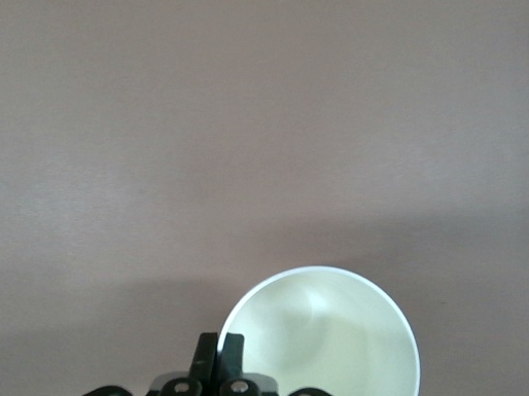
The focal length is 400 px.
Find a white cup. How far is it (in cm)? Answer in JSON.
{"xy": [320, 328], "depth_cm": 22.3}
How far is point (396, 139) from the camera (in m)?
0.304
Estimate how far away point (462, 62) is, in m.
0.307
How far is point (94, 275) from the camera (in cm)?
29.1
